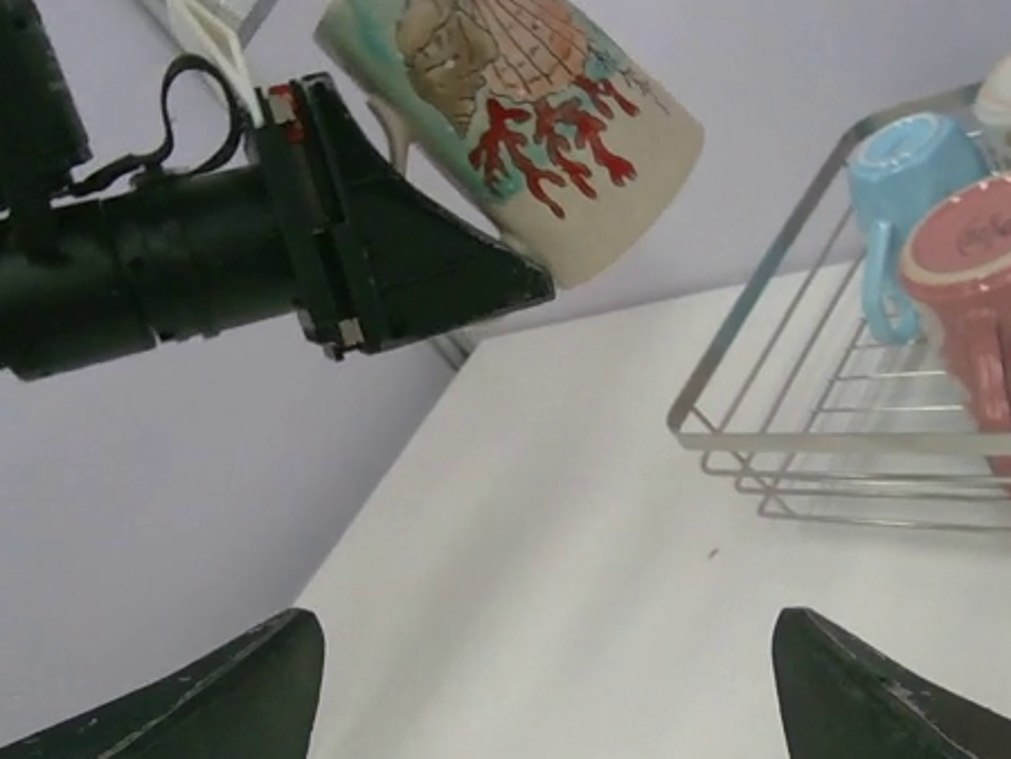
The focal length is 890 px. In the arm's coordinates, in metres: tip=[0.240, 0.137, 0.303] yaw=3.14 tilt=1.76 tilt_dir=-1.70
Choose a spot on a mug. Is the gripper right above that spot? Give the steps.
Mug: pixel (480, 68)
Spot straight below the gripper: below the image
Error right in the image ≈ 0.004 m
Error up in the image ≈ 0.227 m
Image right, in the arm's axes = (cos(yaw), sin(yaw)) = (cos(3.14), sin(3.14)) = (-1.000, 0.002)
Image up, in the arm's axes = (-sin(yaw), cos(yaw)) = (-0.002, -1.000)
Move = error right × image right + error up × image up = 0.004 × (-1.000, 0.002) + 0.227 × (-0.002, -1.000) = (-0.004, -0.227) m
New position = tip + move = (0.240, 0.137) + (-0.004, -0.227) = (0.236, -0.090) m
Distance to move = √((-0.004)² + (-0.227)²) = 0.227 m
Lined up (within 0.02 m)? 0.227 ≥ 0.02, so no
